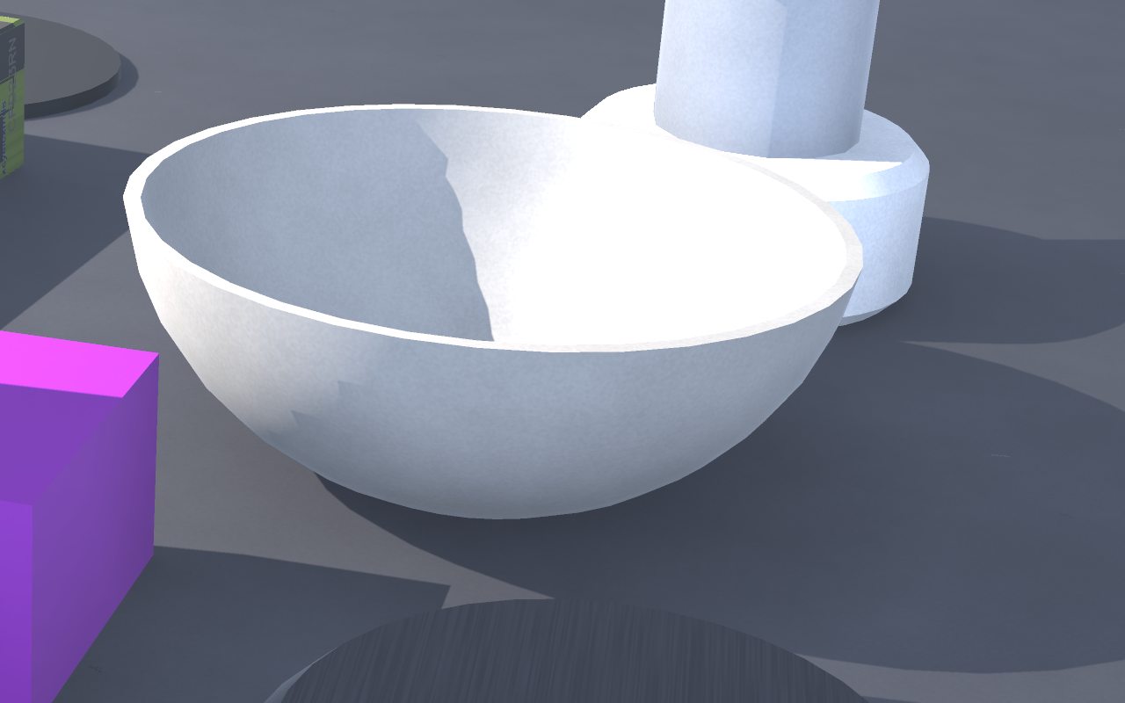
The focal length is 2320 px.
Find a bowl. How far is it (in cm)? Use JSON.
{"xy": [493, 271], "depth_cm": 47.1}
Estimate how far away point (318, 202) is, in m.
0.46
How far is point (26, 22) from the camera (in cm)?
66.5
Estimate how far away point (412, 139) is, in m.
0.47
